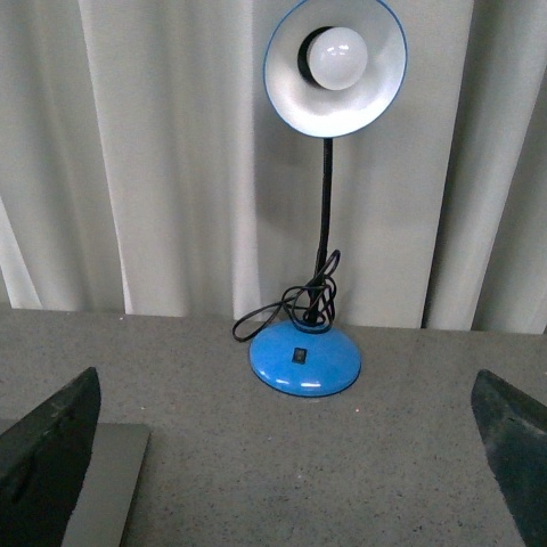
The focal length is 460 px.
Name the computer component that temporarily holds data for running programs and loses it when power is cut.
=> RAM
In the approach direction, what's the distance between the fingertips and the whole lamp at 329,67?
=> Something like 0.331 m.
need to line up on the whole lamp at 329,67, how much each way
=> 0.064 m right and 0.034 m up should do it.
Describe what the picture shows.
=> A blue desk lamp with a black stem and a cord wrapped around it stands on a speckled gray surface in front of pale curtains, with dark gripper fingers at the lower edges.
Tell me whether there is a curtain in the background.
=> Yes, there is.
